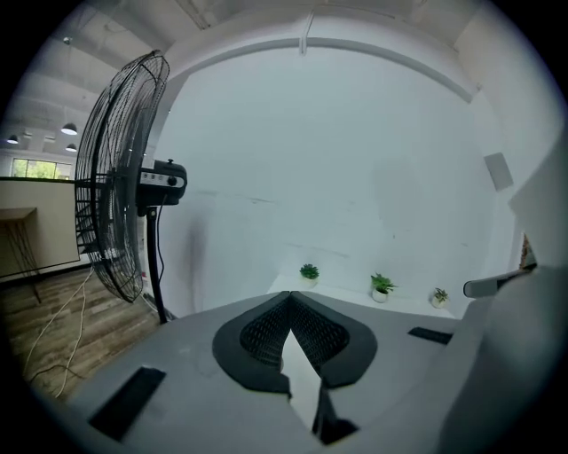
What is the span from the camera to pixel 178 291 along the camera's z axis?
0.675 m

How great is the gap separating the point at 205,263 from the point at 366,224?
0.748 m

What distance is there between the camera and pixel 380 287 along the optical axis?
16.00 inches

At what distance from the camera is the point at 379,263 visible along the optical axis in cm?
44.6

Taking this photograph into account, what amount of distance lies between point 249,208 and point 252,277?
0.294 metres

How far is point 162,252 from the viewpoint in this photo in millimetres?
686

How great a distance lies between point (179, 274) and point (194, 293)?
0.150 metres

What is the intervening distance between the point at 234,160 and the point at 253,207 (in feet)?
0.780

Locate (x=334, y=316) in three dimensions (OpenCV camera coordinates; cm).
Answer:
(2.8, 5.3, 6.9)

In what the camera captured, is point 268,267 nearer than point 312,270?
No

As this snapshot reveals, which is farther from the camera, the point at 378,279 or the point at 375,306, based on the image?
the point at 378,279

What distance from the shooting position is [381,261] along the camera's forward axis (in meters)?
0.444

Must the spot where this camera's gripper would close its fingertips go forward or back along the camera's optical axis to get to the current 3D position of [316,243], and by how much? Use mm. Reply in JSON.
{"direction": "forward", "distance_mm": 384}

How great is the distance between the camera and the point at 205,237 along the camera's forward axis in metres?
0.596

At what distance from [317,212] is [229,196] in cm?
38.2

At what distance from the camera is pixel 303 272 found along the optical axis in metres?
0.444

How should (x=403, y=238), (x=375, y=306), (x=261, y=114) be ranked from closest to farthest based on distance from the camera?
(x=375, y=306), (x=403, y=238), (x=261, y=114)

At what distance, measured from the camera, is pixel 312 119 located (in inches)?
18.33

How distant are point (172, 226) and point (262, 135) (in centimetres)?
70.3

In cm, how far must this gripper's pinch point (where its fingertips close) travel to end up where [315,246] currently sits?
39.8

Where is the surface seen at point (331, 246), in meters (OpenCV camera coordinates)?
(0.167, 0.071, 0.483)

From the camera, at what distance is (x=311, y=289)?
1.469 feet

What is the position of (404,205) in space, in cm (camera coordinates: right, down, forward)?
(45.4, -8.8, 41.7)

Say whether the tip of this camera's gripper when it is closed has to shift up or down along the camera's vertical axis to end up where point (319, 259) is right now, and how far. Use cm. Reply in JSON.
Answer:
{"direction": "down", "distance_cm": 6.6}

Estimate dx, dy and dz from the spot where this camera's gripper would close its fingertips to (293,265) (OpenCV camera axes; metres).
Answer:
(0.018, 0.095, 0.405)

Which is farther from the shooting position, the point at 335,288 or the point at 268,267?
the point at 268,267

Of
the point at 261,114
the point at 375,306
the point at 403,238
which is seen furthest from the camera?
the point at 261,114
